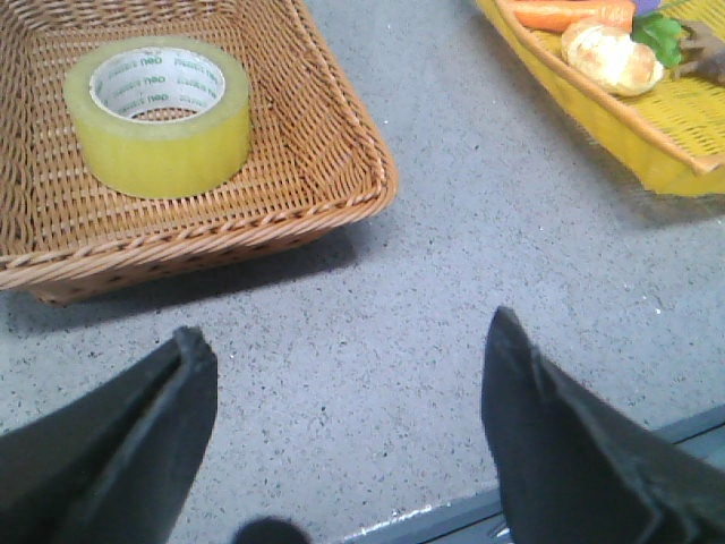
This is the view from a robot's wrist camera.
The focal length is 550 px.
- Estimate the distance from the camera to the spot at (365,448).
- Approx. 11.3in.
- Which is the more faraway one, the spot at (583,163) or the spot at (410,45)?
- The spot at (410,45).
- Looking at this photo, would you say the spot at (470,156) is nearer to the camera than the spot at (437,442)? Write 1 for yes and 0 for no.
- 0
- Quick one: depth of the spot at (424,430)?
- Approx. 11.7in.
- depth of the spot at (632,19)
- Approx. 21.9in.
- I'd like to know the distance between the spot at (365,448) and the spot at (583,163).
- Approx. 11.9in.
